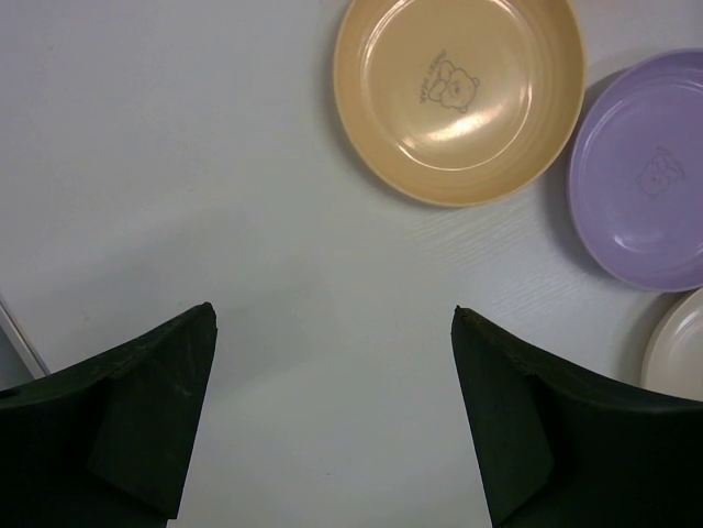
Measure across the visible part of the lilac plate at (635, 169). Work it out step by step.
True size ≈ 18.0 cm
Edges: (635, 66), (635, 285)
Size in the image = 285 - 66 = 219 px
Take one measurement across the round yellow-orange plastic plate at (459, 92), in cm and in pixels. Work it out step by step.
True size ≈ 19.3 cm
Edges: (337, 103), (581, 103)
Size in the image = 581 - 337 = 244 px
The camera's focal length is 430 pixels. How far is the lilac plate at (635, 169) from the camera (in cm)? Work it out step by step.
Distance from the camera = focal length * true size / size in the image = 430 * 18.0 / 219 = 35.3 cm
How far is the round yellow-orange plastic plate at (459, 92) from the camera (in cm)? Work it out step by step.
Distance from the camera = focal length * true size / size in the image = 430 * 19.3 / 244 = 34.0 cm
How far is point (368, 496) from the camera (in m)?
0.403
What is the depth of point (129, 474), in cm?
9.0
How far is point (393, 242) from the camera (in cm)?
36.7
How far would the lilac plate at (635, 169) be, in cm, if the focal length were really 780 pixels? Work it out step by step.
Distance from the camera = focal length * true size / size in the image = 780 * 18.0 / 219 = 64.1 cm
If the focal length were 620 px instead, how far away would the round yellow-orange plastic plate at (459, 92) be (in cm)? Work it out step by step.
Distance from the camera = focal length * true size / size in the image = 620 * 19.3 / 244 = 49.0 cm
